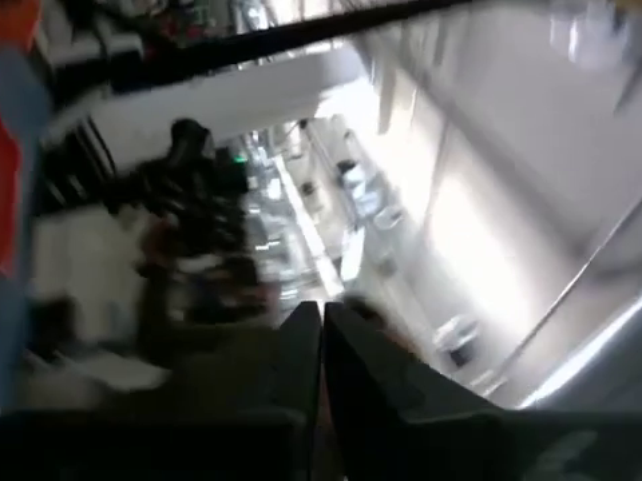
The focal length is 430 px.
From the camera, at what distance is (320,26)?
0.738m

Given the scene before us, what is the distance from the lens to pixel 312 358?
7.3cm

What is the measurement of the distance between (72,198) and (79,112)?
0.606 ft

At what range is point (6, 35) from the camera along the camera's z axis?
55.3 cm

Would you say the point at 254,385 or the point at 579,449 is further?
the point at 254,385

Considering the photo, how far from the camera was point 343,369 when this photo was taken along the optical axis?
0.272 ft

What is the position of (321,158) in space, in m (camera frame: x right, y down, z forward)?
(-0.005, -0.850, 4.514)

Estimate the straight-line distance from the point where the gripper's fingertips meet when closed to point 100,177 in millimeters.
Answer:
901

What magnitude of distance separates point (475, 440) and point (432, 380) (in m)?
0.026

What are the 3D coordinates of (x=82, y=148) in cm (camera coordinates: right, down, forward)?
(-47.3, -18.2, 81.7)

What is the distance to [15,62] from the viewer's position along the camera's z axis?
24.68 inches

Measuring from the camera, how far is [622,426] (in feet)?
0.121

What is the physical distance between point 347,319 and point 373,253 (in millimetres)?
4484

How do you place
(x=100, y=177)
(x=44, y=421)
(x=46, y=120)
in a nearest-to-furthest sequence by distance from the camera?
(x=44, y=421)
(x=46, y=120)
(x=100, y=177)

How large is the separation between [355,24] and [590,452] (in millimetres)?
824

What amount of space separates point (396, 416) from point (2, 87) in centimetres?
72.4

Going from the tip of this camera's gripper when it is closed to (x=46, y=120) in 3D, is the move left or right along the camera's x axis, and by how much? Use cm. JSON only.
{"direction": "left", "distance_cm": 46.5}

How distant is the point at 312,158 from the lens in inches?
177.45

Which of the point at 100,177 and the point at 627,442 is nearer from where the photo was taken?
the point at 627,442

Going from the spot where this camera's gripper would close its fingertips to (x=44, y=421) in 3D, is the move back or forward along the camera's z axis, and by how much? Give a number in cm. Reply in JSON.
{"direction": "back", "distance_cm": 7.8}

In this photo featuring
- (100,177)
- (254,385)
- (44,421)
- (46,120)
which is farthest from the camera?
(100,177)

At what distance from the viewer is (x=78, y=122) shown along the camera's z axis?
0.722 metres

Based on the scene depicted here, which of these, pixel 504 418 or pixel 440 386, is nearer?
pixel 504 418

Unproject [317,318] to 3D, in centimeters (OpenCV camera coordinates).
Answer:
(-0.1, 1.7, 9.4)

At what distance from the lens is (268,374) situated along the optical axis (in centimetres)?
6.6

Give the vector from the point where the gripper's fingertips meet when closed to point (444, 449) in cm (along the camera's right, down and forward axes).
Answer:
(1.3, 0.2, -6.3)
